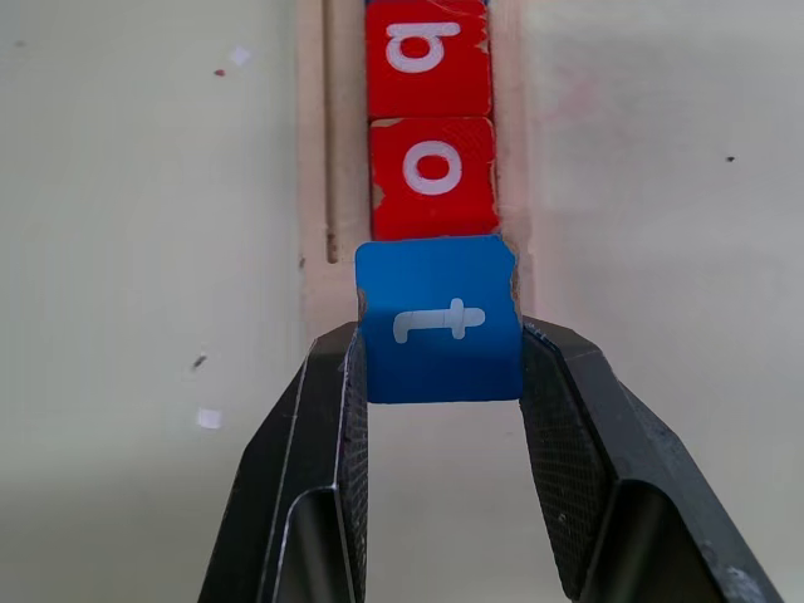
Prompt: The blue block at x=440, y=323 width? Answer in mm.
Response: approx. 29 millimetres

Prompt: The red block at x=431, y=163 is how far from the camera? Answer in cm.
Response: approx. 11.8 centimetres

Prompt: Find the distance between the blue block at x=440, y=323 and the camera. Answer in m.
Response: approx. 0.090 metres

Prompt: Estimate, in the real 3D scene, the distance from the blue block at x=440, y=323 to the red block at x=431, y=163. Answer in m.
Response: approx. 0.046 metres

